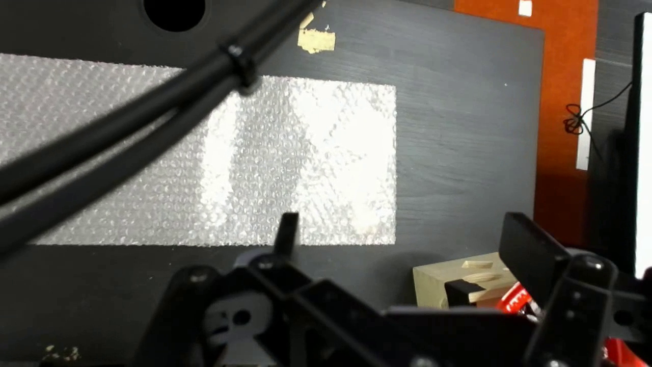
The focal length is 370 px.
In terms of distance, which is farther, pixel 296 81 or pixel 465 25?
pixel 465 25

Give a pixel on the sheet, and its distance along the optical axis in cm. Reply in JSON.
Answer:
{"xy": [264, 153], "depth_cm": 47.7}

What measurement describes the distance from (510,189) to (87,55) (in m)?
0.585

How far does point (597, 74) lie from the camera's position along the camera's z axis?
148.3cm

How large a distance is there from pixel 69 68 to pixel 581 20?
1.734m

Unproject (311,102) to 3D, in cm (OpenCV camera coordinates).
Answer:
(-2.2, -10.7, 48.8)

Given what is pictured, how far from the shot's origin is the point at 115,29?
0.453 metres

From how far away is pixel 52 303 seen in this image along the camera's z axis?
1.414 feet

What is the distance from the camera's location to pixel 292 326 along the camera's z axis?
0.316ft

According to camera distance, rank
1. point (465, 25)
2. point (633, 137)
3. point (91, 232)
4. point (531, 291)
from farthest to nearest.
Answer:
point (633, 137)
point (465, 25)
point (91, 232)
point (531, 291)

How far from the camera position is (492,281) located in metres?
0.407

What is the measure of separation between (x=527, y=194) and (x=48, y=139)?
631 mm

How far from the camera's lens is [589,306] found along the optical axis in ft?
0.293

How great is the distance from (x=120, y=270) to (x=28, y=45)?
11.16 inches

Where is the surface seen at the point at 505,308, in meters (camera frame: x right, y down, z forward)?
(0.156, 0.109, 0.331)

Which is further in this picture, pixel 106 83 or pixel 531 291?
pixel 106 83

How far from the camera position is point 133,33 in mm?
457

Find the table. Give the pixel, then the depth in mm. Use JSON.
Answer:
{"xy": [458, 127], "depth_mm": 535}

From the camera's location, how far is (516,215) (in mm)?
152
